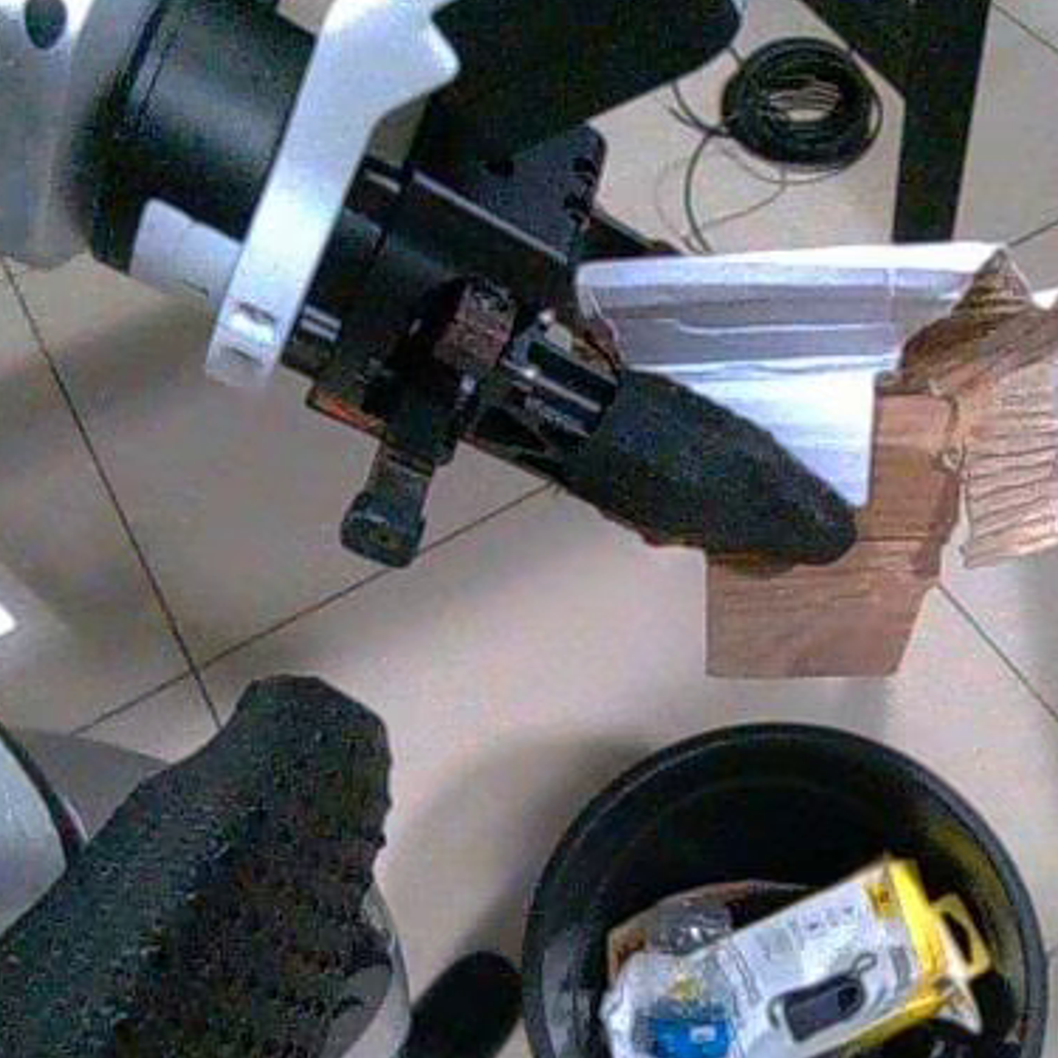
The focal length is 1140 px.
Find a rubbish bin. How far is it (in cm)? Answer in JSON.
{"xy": [698, 797], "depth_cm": 63.7}
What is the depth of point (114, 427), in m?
1.042
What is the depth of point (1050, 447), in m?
0.243
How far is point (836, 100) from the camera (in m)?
1.146
